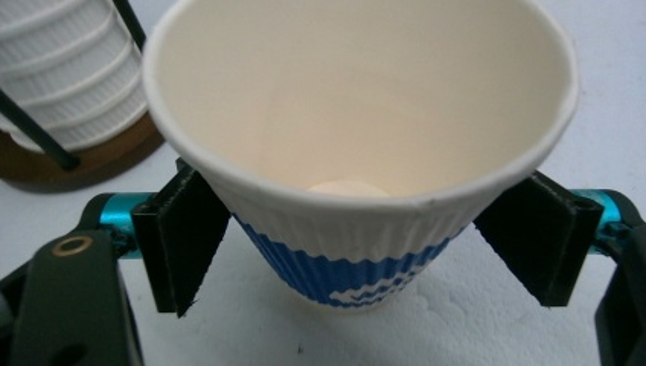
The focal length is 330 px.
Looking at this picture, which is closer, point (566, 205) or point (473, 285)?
point (566, 205)

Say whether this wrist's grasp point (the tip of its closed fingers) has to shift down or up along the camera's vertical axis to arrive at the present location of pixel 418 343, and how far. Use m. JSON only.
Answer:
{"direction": "down", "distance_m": 0.049}

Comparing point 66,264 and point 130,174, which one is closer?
point 66,264

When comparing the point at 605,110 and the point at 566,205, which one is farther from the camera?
the point at 605,110

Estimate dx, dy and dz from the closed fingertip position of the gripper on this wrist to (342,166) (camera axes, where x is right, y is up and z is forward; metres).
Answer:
(-0.002, 0.012, 0.004)

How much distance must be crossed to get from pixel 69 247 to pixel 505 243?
0.329 feet

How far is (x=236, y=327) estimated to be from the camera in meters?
0.120

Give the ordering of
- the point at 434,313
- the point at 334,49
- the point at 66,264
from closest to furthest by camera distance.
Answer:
the point at 66,264 → the point at 334,49 → the point at 434,313

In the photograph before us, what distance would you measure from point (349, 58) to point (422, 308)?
0.294 feet

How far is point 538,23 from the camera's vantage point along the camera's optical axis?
61 mm

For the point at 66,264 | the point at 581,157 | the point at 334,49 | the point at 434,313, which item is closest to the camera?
the point at 66,264

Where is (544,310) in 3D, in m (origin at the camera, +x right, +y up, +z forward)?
(0.079, -0.045, 0.116)

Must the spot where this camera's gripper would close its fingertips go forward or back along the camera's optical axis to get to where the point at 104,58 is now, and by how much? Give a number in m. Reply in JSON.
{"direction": "forward", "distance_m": 0.038}

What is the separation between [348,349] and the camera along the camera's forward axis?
11.3cm

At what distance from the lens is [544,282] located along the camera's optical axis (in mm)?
77

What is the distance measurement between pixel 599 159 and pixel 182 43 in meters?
0.181

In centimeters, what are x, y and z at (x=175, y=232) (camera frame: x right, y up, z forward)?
(-3.2, -1.1, 7.2)

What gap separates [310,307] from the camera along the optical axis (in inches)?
4.83

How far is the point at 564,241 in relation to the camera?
0.071 metres

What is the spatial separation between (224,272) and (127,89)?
0.106 meters

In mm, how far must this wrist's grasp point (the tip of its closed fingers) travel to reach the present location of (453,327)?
57

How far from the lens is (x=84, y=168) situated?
158mm

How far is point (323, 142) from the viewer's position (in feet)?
0.355

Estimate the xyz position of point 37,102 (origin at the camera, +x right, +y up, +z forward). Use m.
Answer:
(-0.122, 0.034, 0.140)

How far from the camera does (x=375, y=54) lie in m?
0.092
